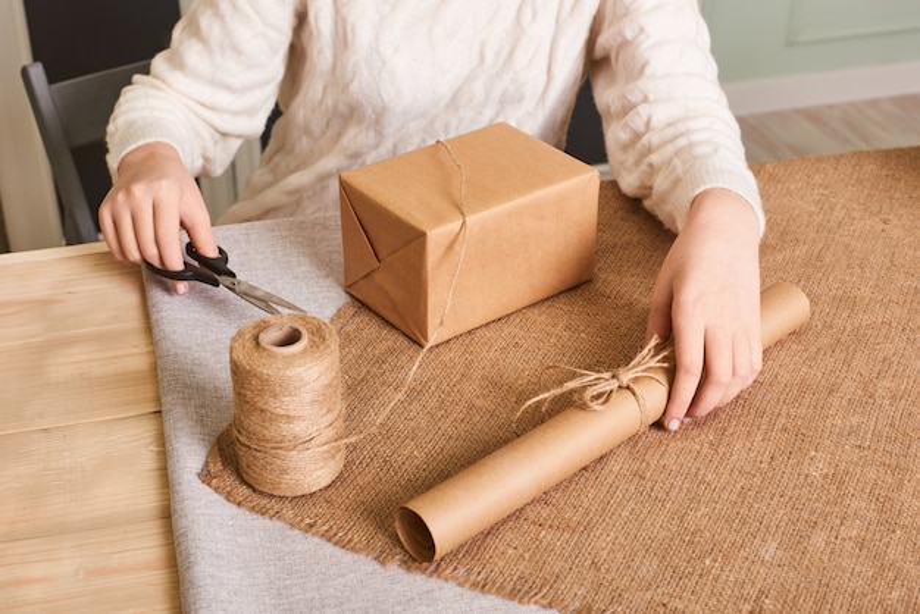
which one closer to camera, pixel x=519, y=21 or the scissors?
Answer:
The scissors
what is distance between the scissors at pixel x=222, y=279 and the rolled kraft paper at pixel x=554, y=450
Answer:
0.33 meters
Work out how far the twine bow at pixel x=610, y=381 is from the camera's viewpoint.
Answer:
1.18 meters
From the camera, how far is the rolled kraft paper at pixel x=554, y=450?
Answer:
1.13 meters
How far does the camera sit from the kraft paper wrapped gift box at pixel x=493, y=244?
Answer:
1.26 meters
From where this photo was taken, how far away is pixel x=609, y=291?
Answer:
1.35 meters
